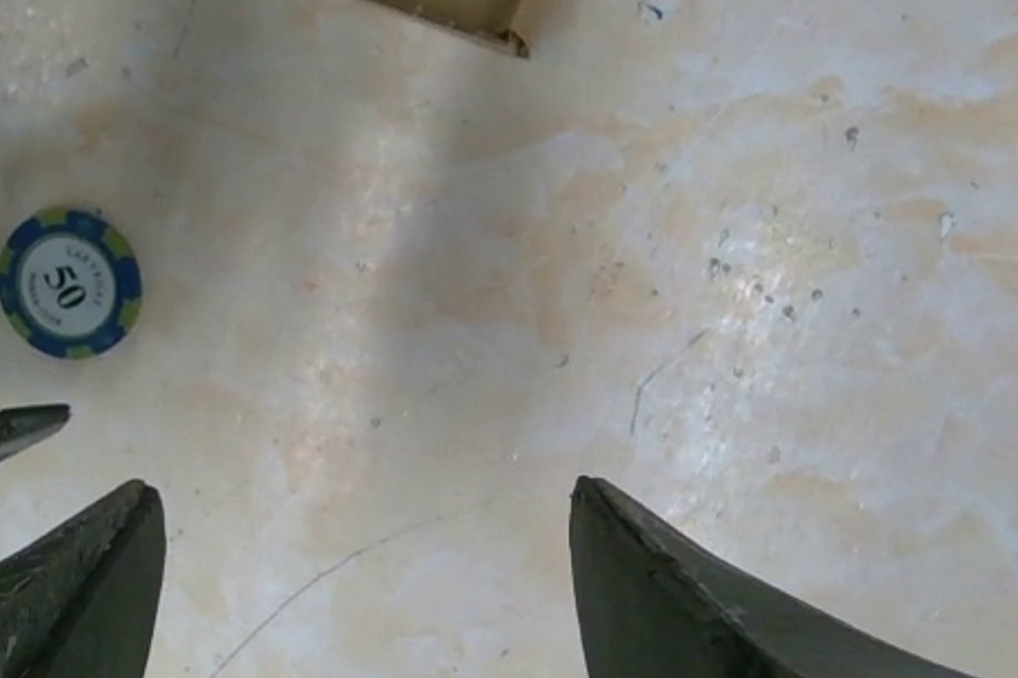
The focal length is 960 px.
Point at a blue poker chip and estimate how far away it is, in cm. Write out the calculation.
Location: (67, 258)
Opposite edges: (70, 210), (70, 359)
Size in the image = 359 − 210 = 149 px
Actual size ≈ 4.0 cm
Depth = focal length × actual size ÷ size in the image = 960 × 4.0 ÷ 149 = 25.8 cm
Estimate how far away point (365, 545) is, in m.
0.26
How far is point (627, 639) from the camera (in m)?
0.12
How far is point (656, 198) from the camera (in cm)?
23.0
